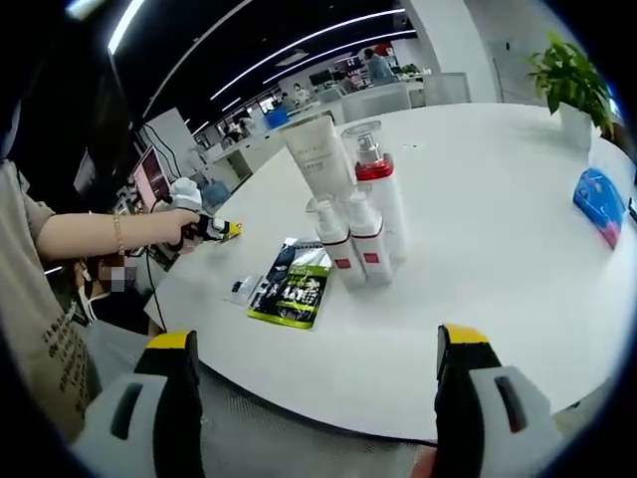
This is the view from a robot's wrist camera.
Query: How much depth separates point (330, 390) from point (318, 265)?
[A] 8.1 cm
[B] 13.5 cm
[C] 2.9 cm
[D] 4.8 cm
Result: [B] 13.5 cm
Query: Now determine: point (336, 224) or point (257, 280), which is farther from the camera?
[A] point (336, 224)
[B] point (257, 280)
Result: [B] point (257, 280)
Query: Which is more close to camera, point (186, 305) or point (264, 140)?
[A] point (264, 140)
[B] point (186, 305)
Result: [B] point (186, 305)
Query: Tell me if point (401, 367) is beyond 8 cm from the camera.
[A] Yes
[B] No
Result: [A] Yes
